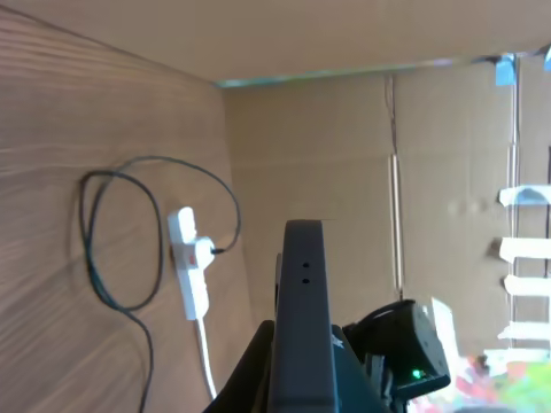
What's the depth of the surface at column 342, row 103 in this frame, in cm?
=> 95.0
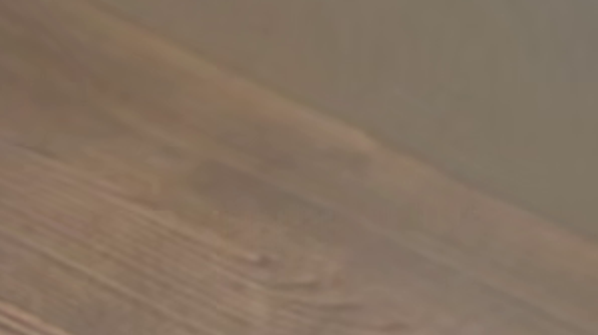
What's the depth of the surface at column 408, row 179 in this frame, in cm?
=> 57.4
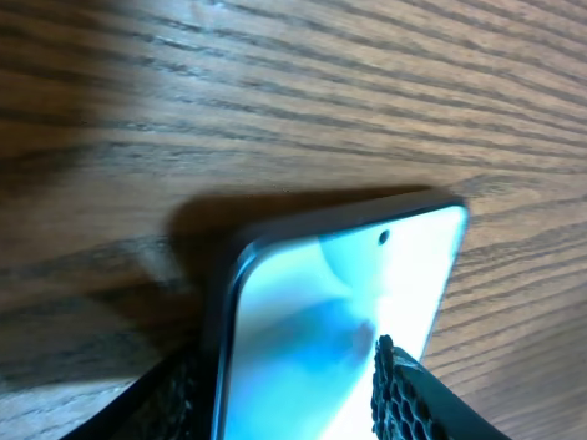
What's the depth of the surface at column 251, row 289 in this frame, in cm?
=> 8.2
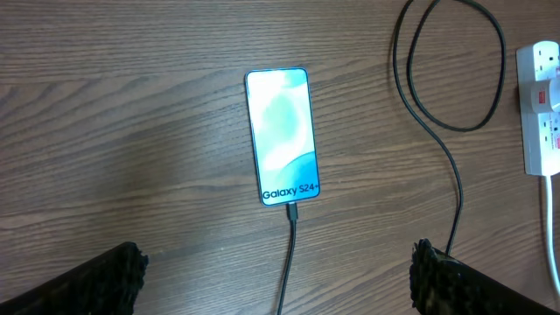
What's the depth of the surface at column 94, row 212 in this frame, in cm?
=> 29.3
